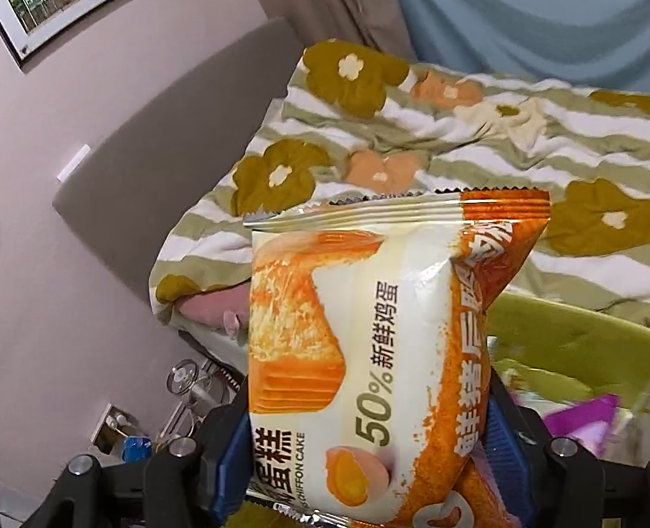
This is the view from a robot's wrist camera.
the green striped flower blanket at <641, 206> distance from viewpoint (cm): 50.9
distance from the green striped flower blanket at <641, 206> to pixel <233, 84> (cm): 120.9
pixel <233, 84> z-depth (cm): 112.4
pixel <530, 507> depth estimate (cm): 5.5
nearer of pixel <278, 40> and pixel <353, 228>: pixel <353, 228>
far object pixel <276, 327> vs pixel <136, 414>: pixel <136, 414>
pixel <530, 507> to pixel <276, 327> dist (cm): 7.5
